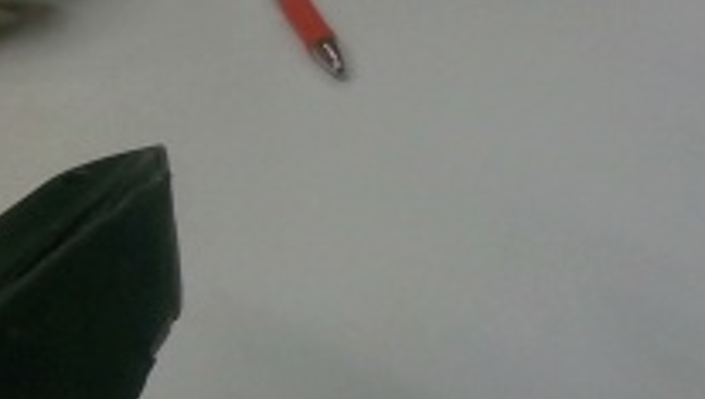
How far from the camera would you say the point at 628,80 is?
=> 0.240 meters
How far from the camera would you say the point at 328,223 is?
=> 0.214 meters
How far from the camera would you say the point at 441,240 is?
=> 0.203 meters
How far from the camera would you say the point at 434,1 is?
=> 0.291 meters
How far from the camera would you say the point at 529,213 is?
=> 0.205 meters
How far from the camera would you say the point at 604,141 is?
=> 0.220 meters
